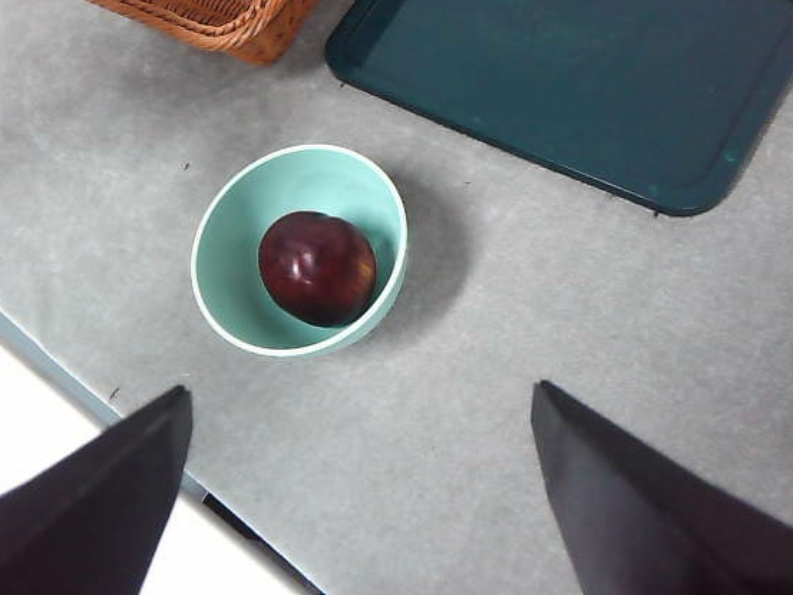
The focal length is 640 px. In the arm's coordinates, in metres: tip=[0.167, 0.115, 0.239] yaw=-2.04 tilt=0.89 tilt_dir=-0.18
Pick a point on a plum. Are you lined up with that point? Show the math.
Plum: at (317, 267)
Going straight down, the gripper lands at: (509, 512)
Gap right in the picture ≈ -0.078 m
Gap up in the picture ≈ 0.110 m
Picture right, in the arm's axes = (cos(yaw), sin(yaw)) = (cos(-2.04), sin(-2.04)) = (-0.452, -0.892)
Picture up, in the arm's axes = (-sin(yaw), cos(yaw)) = (0.892, -0.452)
Move = gap right × picture right + gap up × picture up = -0.078 × (-0.452, -0.892) + 0.110 × (0.892, -0.452) = (0.133, 0.020) m
Target = tip + move = (0.167, 0.115) + (0.133, 0.020) = (0.300, 0.135) m
Distance to move = √(0.133² + 0.020²) = 0.134 m
Lined up (within 0.02 m)? 0.134 ≥ 0.02, so no
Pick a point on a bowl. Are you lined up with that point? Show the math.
Bowl: at (233, 253)
Going straight down, the gripper lands at: (509, 512)
Gap right in the picture ≈ -0.136 m
Gap up in the picture ≈ 0.134 m
Picture right, in the arm's axes = (cos(yaw), sin(yaw)) = (cos(-2.04), sin(-2.04)) = (-0.452, -0.892)
Picture up, in the arm's axes = (-sin(yaw), cos(yaw)) = (0.892, -0.452)
Move = gap right × picture right + gap up × picture up = -0.136 × (-0.452, -0.892) + 0.134 × (0.892, -0.452) = (0.181, 0.061) m
Target = tip + move = (0.167, 0.115) + (0.181, 0.061) = (0.348, 0.176) m
Distance to move = √(0.181² + 0.061²) = 0.191 m
Lined up (within 0.02 m)? 0.191 ≥ 0.02, so no
